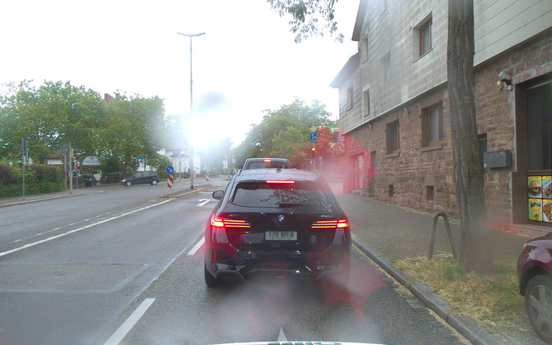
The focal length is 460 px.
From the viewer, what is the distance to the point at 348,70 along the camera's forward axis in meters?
23.6

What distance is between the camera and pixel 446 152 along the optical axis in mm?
13413

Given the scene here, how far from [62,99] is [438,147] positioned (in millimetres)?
54561

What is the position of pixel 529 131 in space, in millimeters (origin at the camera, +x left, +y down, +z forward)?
(-5252, -773, 9780)

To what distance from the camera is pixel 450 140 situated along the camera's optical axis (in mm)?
13110

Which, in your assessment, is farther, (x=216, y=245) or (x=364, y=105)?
(x=364, y=105)

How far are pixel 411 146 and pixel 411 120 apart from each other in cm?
88

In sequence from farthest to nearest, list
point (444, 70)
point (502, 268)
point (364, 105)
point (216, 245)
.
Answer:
point (364, 105) > point (444, 70) > point (502, 268) > point (216, 245)

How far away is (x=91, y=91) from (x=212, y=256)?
57.5 metres

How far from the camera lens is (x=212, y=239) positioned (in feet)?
17.4

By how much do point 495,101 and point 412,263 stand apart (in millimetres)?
5455

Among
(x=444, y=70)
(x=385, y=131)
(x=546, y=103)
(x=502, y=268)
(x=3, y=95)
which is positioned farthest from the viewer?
(x=3, y=95)

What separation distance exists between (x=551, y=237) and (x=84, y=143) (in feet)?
186

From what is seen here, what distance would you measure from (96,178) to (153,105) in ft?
55.7

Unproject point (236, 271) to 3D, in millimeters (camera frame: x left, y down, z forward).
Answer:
(497, 1092, 5241)

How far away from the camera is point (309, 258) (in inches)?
206

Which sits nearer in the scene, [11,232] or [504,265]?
[504,265]

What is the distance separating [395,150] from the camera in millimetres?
18703

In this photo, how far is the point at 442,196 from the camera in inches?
533

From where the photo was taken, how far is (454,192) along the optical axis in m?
12.7

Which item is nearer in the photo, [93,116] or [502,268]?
[502,268]

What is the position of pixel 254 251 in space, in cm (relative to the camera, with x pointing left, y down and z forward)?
(29, 89, 530)

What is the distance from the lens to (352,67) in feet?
75.3
